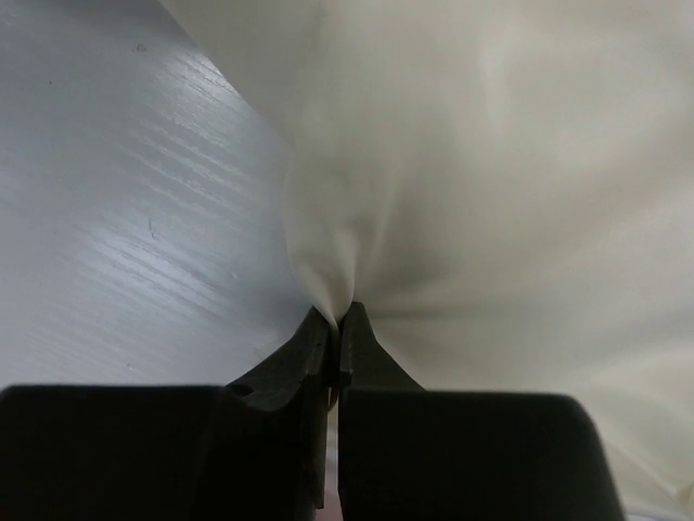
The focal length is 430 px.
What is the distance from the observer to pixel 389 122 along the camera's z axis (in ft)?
0.408

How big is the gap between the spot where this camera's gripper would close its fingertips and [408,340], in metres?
0.026

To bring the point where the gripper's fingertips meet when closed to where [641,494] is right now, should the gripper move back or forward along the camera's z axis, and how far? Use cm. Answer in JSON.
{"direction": "forward", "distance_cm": 2.4}

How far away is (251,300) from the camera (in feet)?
0.451

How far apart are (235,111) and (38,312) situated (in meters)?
0.091

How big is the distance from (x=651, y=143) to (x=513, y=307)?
0.222ft

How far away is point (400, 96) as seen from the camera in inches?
4.81

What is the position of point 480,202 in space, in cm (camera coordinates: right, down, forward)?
(3.9, -1.7, 13.3)

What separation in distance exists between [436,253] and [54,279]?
0.120 metres

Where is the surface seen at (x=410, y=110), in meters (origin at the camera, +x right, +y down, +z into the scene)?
(0.016, -0.043, 0.123)

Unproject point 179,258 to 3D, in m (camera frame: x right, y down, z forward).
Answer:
(-0.055, 0.000, 0.131)

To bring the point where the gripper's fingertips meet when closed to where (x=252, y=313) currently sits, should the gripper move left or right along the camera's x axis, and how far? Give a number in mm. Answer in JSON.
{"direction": "left", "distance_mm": 28}

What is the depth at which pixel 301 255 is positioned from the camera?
0.444 feet

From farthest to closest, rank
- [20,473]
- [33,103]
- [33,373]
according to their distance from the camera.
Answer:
[33,373] → [33,103] → [20,473]

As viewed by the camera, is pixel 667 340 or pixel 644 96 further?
pixel 667 340

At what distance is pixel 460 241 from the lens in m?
0.136

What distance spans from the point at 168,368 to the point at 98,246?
0.048m

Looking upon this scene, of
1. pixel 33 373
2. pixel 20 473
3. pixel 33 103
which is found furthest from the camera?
pixel 33 373

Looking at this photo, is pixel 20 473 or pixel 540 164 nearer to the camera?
pixel 20 473

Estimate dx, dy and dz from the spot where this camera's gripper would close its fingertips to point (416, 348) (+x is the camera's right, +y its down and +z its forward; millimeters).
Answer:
(27, 13, 2)

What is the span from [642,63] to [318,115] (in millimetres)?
99

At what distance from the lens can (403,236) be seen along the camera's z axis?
135 mm

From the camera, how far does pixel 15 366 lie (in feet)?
0.461

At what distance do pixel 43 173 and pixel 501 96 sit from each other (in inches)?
5.27

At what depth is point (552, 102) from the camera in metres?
0.128

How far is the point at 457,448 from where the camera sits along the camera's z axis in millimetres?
31

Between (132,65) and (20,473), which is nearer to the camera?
(20,473)
